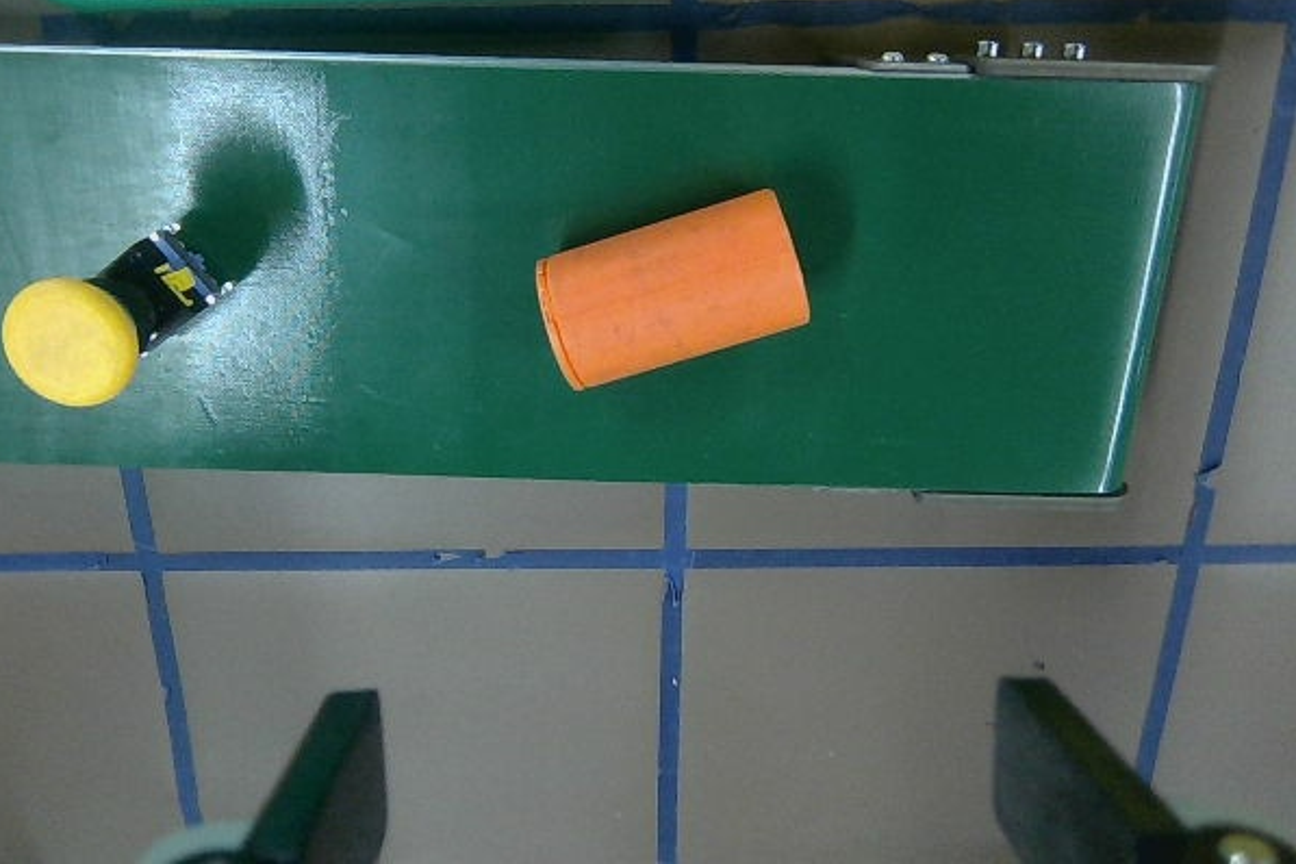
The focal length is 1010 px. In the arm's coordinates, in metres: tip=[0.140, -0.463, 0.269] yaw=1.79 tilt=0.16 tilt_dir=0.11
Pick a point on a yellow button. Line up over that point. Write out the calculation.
Yellow button: pixel (70, 341)
Spot straight below the gripper: (653, 370)
Gap right in the image ≈ -0.172 m
Gap up in the image ≈ 0.023 m
Image right, in the arm's axes = (cos(yaw), sin(yaw)) = (cos(1.79), sin(1.79)) = (-0.217, 0.976)
Image up, in the arm's axes = (-sin(yaw), cos(yaw)) = (-0.976, -0.217)
Move = gap right * image right + gap up * image up = -0.172 * (-0.217, 0.976) + 0.023 * (-0.976, -0.217) = (0.015, -0.173) m
Goal = tip + move = (0.140, -0.463) + (0.015, -0.173) = (0.155, -0.636) m
Distance to move = sqrt(0.015^2 + (-0.173)^2) = 0.174 m
Lined up before the move (within 0.02 m)? 0.174 >= 0.02, so no
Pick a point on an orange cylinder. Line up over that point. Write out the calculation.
Orange cylinder: pixel (697, 283)
Spot straight below the gripper: (653, 370)
Gap right in the image ≈ 0.015 m
Gap up in the image ≈ 0.029 m
Image right, in the arm's axes = (cos(yaw), sin(yaw)) = (cos(1.79), sin(1.79)) = (-0.217, 0.976)
Image up, in the arm's axes = (-sin(yaw), cos(yaw)) = (-0.976, -0.217)
Move = gap right * image right + gap up * image up = 0.015 * (-0.217, 0.976) + 0.029 * (-0.976, -0.217) = (-0.032, 0.008) m
Goal = tip + move = (0.140, -0.463) + (-0.032, 0.008) = (0.108, -0.455) m
Distance to move = sqrt((-0.032)^2 + 0.008^2) = 0.033 m
Lined up before the move (within 0.02 m)? 0.033 >= 0.02, so no
